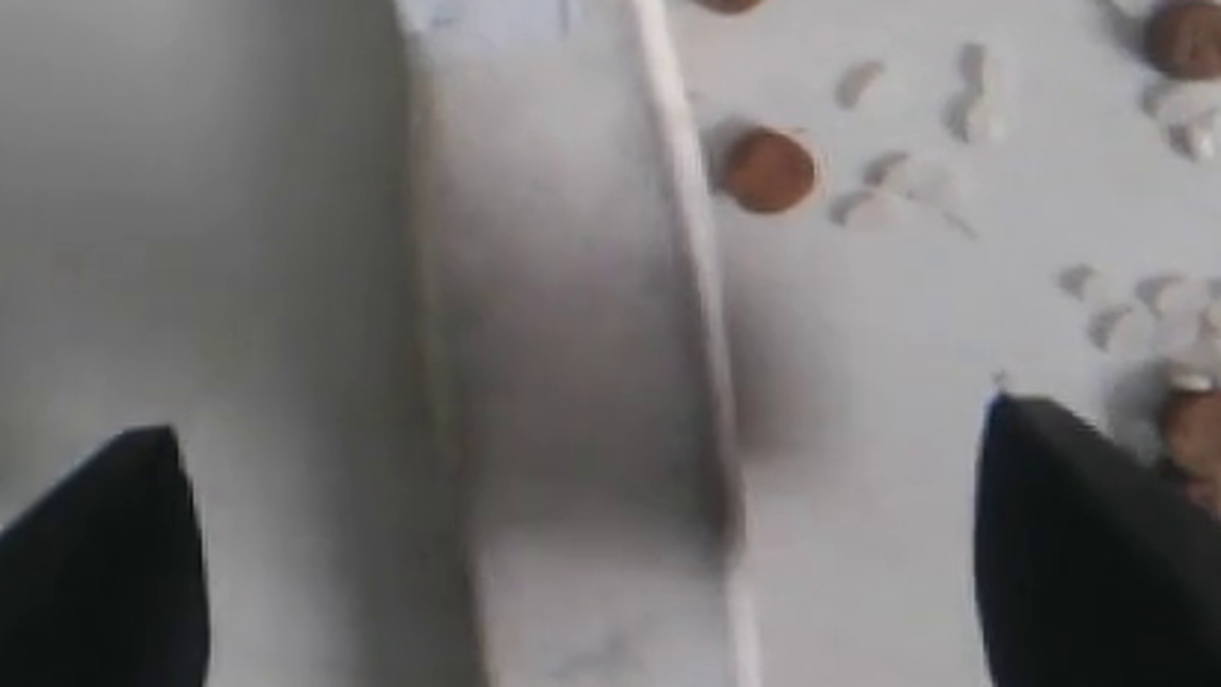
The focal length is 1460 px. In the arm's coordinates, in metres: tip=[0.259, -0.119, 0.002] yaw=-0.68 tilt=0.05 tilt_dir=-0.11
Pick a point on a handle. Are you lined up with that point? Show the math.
Handle: at (571, 286)
Going straight down, the gripper lands at: (585, 494)
Offset right in the image ~ -0.001 m
Offset up in the image ~ 0.019 m
Image right, in the arm's axes = (cos(yaw), sin(yaw)) = (cos(-0.68), sin(-0.68)) = (0.778, -0.629)
Image up, in the arm's axes = (-sin(yaw), cos(yaw)) = (0.629, 0.778)
Move = offset right * image right + offset up * image up = -0.001 * (0.778, -0.629) + 0.019 * (0.629, 0.778) = (0.011, 0.015) m
Goal = tip + move = (0.259, -0.119) + (0.011, 0.015) = (0.270, -0.104) m
Distance to move = sqrt(0.011**2 + 0.015**2) = 0.019 m
Lined up (within 0.02 m)? 0.019 < 0.02, so yes
